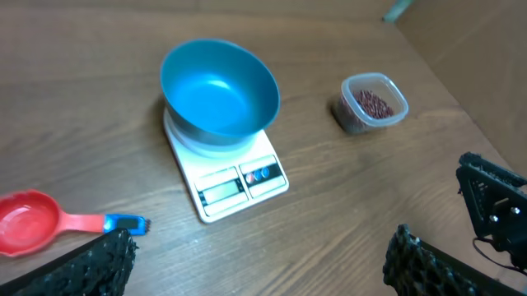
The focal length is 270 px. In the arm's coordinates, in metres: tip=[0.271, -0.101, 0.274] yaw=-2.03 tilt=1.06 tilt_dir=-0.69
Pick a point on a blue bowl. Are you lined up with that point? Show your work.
Blue bowl: pixel (218, 82)
Spot straight below the gripper: (174, 291)
Error right in the image: about 0.012 m
Error up in the image: about 0.305 m
Image right, in the arm's axes = (cos(yaw), sin(yaw)) = (cos(-2.03), sin(-2.03)) = (-0.443, -0.896)
Image up, in the arm's axes = (-sin(yaw), cos(yaw)) = (0.896, -0.443)
Move = error right * image right + error up * image up = 0.012 * (-0.443, -0.896) + 0.305 * (0.896, -0.443) = (0.268, -0.146) m
Goal = tip + move = (0.271, -0.101) + (0.268, -0.146) = (0.539, -0.247) m
Distance to move = sqrt(0.268^2 + (-0.146)^2) = 0.305 m
Lined up (within 0.02 m)? 0.305 >= 0.02, so no
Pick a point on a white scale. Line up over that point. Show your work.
White scale: pixel (235, 175)
Spot straight below the gripper: (174, 291)
Error right in the image: about 0.059 m
Error up in the image: about 0.156 m
Image right, in the arm's axes = (cos(yaw), sin(yaw)) = (cos(-2.03), sin(-2.03)) = (-0.443, -0.896)
Image up, in the arm's axes = (-sin(yaw), cos(yaw)) = (0.896, -0.443)
Move = error right * image right + error up * image up = 0.059 * (-0.443, -0.896) + 0.156 * (0.896, -0.443) = (0.114, -0.122) m
Goal = tip + move = (0.271, -0.101) + (0.114, -0.122) = (0.385, -0.223) m
Distance to move = sqrt(0.114^2 + (-0.122)^2) = 0.167 m
Lined up already (within 0.02 m)? 0.167 >= 0.02, so no
